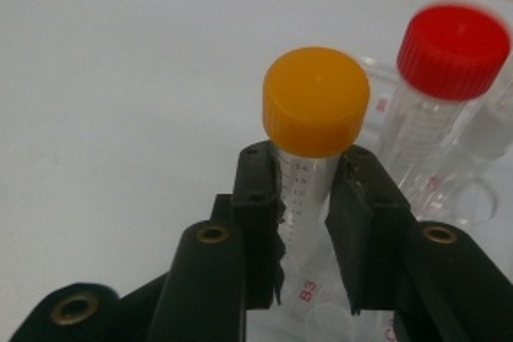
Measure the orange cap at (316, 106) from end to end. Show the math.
Actual size ~ 1.8 cm
Opposite edges: (316, 48), (316, 157)
Apparent size = 157 - 48 = 109 px
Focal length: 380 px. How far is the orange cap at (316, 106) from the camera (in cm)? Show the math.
Distance from the camera = focal length * actual size / apparent size = 380 * 1.8 / 109 = 6.3 cm
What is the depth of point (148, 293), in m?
0.068
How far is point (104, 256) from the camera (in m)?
0.183
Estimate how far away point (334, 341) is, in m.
0.153
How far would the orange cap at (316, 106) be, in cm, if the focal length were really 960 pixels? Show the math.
Distance from the camera = focal length * actual size / apparent size = 960 * 1.8 / 109 = 15.9 cm
